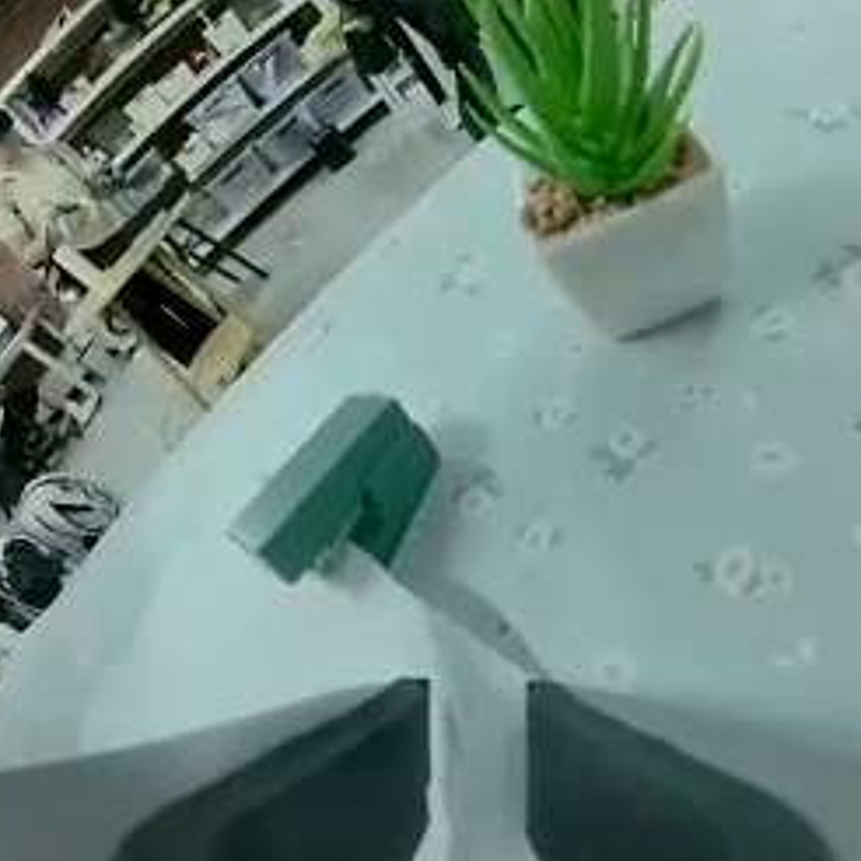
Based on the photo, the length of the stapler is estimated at 2 in.
